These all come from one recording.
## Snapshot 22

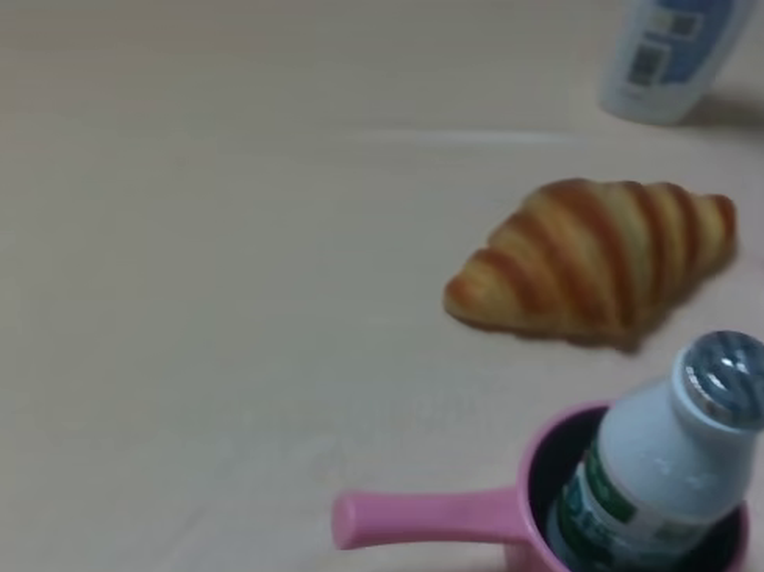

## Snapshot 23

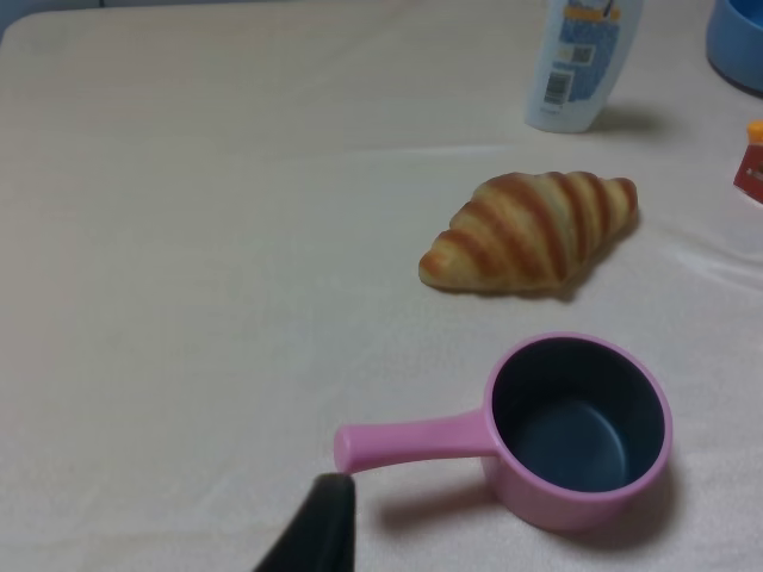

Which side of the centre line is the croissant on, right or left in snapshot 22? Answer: Right
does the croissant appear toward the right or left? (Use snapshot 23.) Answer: Right
